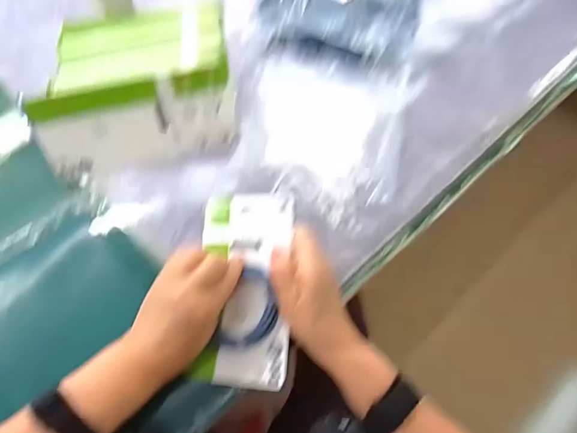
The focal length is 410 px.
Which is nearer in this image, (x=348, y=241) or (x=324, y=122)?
(x=348, y=241)

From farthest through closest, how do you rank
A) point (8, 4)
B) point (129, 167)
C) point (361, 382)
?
1. point (8, 4)
2. point (129, 167)
3. point (361, 382)

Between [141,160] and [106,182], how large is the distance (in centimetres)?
5.0

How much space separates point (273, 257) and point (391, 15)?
0.368 metres

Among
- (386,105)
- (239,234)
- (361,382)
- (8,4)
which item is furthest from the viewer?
(8,4)

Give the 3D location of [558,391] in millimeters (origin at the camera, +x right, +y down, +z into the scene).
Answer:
(1448, 939, 2225)

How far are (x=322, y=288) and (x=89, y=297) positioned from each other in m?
0.254

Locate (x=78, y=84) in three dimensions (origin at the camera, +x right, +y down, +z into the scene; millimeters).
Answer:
(-224, -141, 442)

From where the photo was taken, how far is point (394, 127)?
1.771ft

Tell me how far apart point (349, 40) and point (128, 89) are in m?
0.270

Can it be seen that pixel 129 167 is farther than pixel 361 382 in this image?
Yes

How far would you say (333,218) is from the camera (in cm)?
48.0

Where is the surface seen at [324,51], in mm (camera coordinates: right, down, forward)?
(51, -233, 584)

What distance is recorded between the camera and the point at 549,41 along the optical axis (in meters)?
0.896

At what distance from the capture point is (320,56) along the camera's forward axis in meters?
0.585

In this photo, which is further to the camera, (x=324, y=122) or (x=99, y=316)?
(x=324, y=122)

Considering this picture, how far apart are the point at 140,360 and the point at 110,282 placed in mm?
135

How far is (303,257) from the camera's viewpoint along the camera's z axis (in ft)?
1.272

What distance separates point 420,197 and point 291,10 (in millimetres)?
279

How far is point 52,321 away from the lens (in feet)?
1.403

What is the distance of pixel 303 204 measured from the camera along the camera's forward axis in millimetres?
487

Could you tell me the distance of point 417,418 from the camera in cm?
34.6

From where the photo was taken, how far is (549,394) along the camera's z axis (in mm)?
2268
